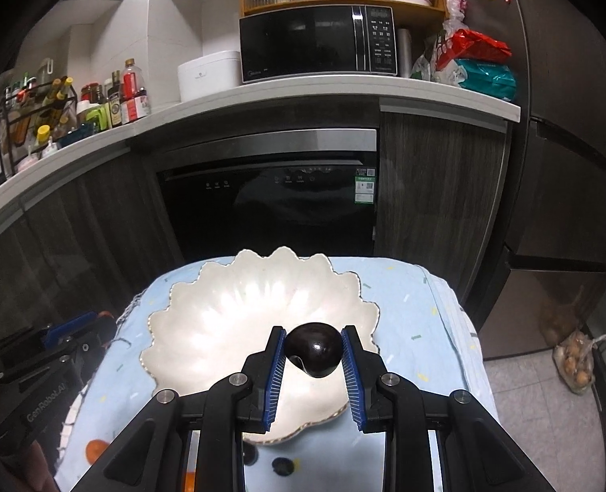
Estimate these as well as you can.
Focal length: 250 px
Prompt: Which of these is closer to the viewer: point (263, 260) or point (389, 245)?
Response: point (263, 260)

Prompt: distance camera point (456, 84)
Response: approximately 0.393 metres

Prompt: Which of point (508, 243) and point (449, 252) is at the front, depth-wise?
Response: point (508, 243)

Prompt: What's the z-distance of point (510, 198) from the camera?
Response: approximately 0.422 metres

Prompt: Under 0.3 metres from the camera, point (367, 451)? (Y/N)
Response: Y

